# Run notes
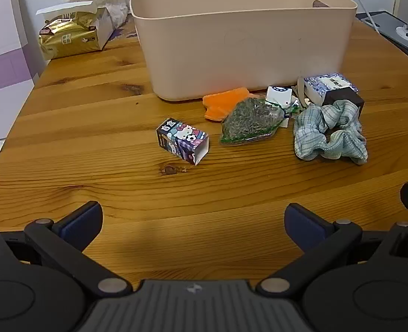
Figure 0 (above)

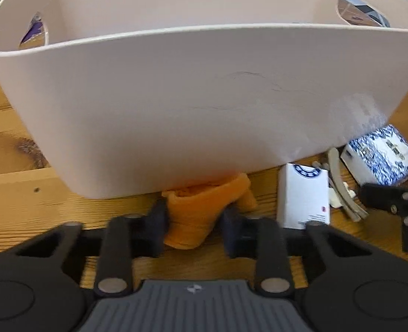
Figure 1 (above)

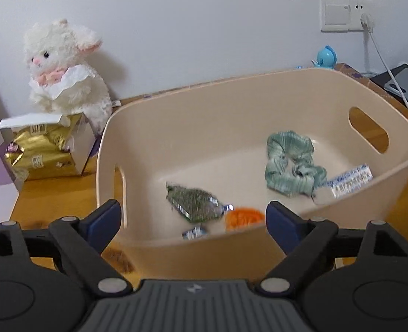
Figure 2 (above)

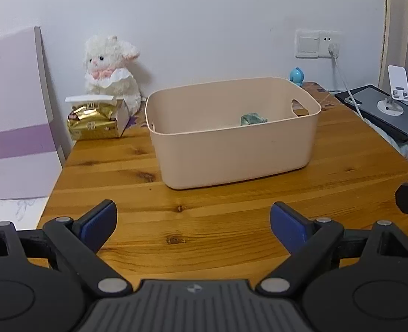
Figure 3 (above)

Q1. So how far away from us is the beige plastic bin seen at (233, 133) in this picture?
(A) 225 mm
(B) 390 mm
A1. B

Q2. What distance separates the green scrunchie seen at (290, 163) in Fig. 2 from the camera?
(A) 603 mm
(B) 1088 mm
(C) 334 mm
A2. C

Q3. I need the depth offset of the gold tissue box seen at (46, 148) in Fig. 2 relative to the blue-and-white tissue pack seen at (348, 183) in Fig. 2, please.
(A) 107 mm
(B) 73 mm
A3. A

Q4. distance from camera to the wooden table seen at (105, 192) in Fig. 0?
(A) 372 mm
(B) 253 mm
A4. B

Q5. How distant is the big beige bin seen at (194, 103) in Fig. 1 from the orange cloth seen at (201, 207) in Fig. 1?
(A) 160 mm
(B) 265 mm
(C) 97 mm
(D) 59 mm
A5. D

